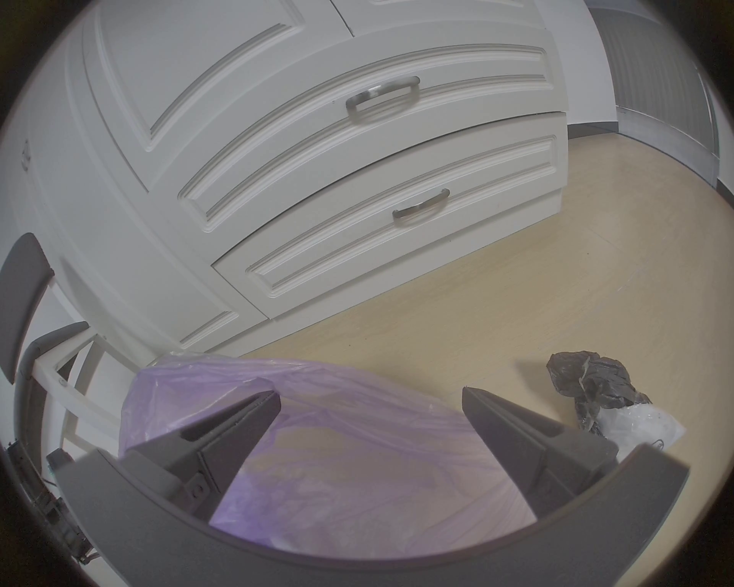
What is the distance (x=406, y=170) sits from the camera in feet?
0.92

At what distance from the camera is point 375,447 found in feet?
0.82

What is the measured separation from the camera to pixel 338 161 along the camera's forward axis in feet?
0.83

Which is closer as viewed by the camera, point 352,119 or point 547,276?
point 352,119

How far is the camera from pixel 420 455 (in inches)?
8.66

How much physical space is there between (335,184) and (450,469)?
434 mm

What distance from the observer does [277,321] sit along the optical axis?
45.9 centimetres

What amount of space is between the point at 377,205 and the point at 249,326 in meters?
0.41

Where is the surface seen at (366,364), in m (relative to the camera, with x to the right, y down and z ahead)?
(-0.001, 0.131, 0.355)

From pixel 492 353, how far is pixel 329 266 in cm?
32.4

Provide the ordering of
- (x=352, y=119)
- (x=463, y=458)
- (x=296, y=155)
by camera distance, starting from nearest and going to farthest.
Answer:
(x=463, y=458) → (x=352, y=119) → (x=296, y=155)

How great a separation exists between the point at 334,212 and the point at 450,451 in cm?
39.1

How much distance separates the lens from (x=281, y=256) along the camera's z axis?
346mm

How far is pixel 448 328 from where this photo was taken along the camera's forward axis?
0.33 meters

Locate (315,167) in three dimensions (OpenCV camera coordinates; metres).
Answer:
(-0.074, -0.184, 0.254)

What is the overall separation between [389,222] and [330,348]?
28.2 centimetres

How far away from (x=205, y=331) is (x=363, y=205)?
0.51 meters

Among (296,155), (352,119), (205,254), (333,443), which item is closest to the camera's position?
(352,119)

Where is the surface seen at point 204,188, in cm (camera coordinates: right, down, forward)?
(-25.4, -16.5, 23.2)

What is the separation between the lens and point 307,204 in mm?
291

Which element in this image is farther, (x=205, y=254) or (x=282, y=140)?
(x=205, y=254)

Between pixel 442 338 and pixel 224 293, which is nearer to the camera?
pixel 442 338

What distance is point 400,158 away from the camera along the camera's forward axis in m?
0.26
